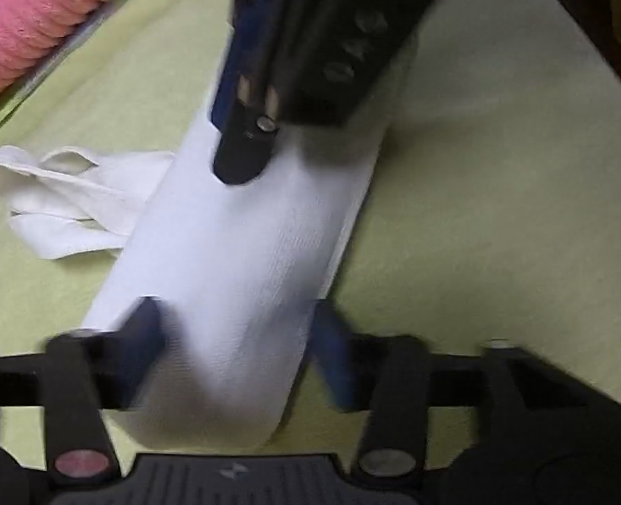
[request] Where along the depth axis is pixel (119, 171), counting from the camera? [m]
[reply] 0.229m
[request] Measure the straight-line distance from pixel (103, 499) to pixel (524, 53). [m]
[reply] 0.202m
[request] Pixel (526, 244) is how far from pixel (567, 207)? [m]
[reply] 0.019m
